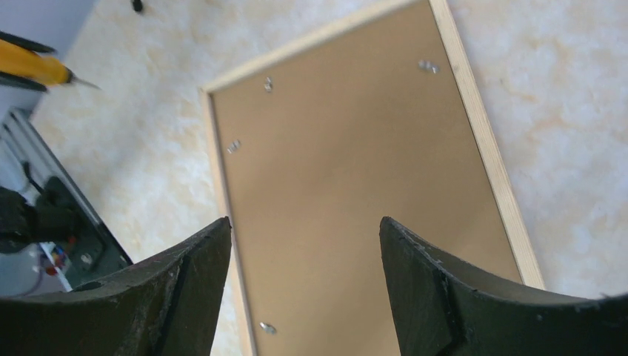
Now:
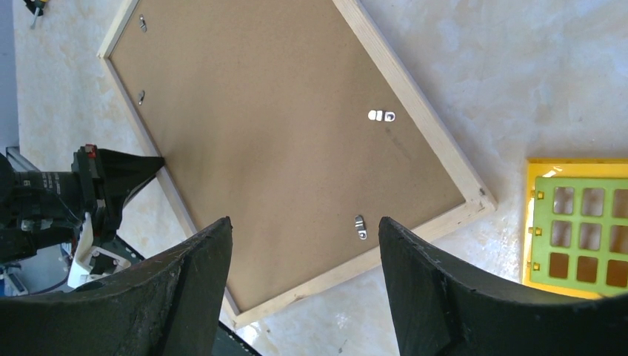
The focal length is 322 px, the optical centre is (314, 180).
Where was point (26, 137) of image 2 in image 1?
[49, 109]
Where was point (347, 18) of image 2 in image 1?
[495, 186]
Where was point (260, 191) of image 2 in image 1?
[341, 289]
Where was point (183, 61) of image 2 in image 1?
[303, 137]
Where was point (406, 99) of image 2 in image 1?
[525, 273]
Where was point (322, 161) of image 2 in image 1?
hidden
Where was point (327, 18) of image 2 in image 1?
[475, 176]
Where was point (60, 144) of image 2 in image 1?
[95, 137]
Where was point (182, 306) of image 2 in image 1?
on the gripper
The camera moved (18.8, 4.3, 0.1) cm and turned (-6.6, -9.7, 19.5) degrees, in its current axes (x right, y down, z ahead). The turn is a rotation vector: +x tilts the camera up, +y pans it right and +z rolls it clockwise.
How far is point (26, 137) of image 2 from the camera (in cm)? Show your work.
Match in image 1: (49, 109)
Lens distortion: small
Corrected for the turn = (49, 109) rotated by (6.6, 9.7, -19.5) degrees = (113, 156)
Shift in x = 113 - 26 = 87 px
Pixels from centre = 113 - 314 = -201 px
Depth = (focal length · move right - pixels from centre · move ahead) / shift = (322 · 18.8 - (-201) · 0.1) / 87 = (6053.6 - (-20.1)) / 87 = 6073.7 / 87 = 69.8 cm
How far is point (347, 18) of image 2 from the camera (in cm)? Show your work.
Match in image 1: (495, 186)
Lens distortion: small
Corrected for the turn = (495, 186) rotated by (6.6, 9.7, -19.5) degrees = (561, 68)
Shift in x = 561 - 347 = 214 px
Pixels from centre = 561 - 314 = 247 px
Depth = (focal length · move right - pixels from centre · move ahead) / shift = (322 · 18.8 - 247 · 0.1) / 214 = (6053.6 - 24.7) / 214 = 6028.9 / 214 = 28.2 cm
